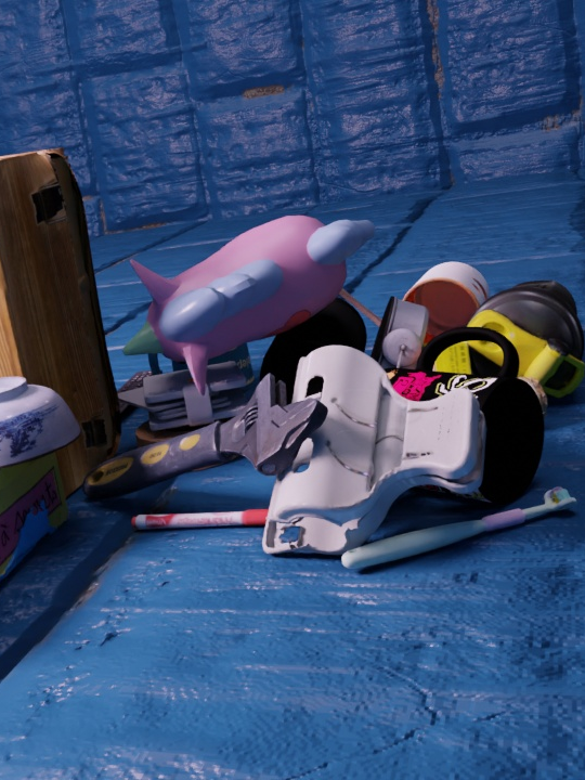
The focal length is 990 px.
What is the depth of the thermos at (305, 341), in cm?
91.0
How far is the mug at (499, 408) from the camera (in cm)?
67.8
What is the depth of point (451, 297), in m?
1.002
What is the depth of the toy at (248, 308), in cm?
83.4
